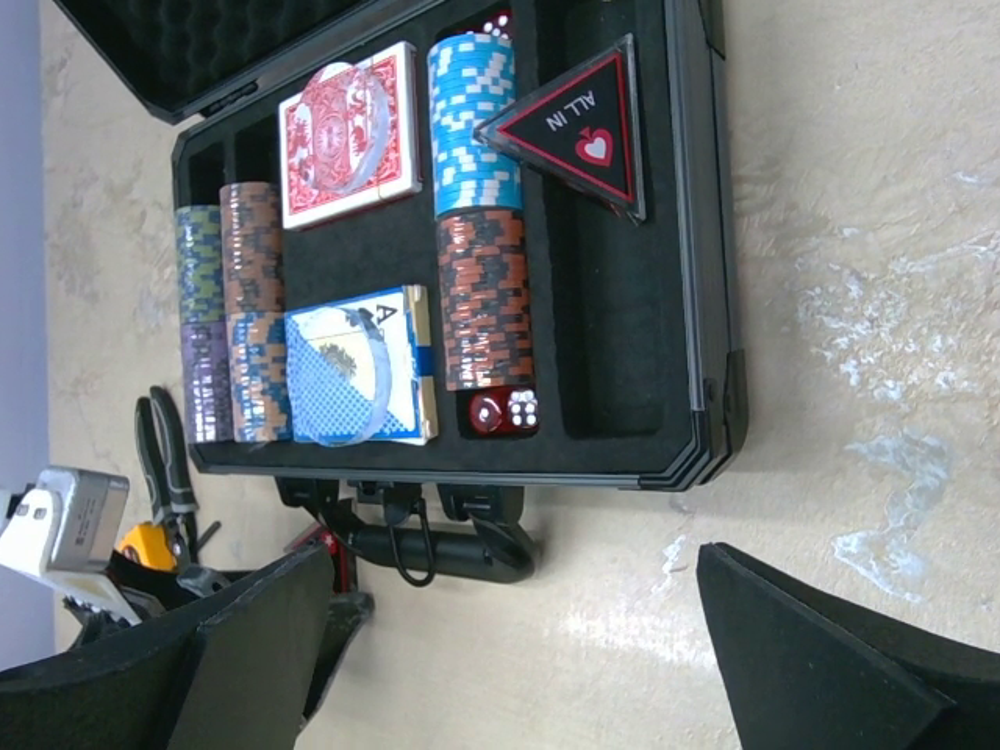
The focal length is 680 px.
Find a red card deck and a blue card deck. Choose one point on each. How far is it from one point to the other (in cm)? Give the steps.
Red card deck: pixel (352, 132), depth ~ 30.4 cm
Blue card deck: pixel (357, 367), depth ~ 30.1 cm
Offset across the image ~ 10.6 cm
Depth offset = 30.4 - 30.1 = 0.3 cm
Total distance = sqrt(offset across the image**2 + depth offset**2) = sqrt(10.6**2 + 0.3**2) = 10.6 cm
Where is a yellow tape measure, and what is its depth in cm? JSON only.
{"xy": [149, 547], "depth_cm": 52.9}
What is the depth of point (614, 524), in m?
0.304
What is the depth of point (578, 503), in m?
0.314
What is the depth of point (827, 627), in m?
0.087
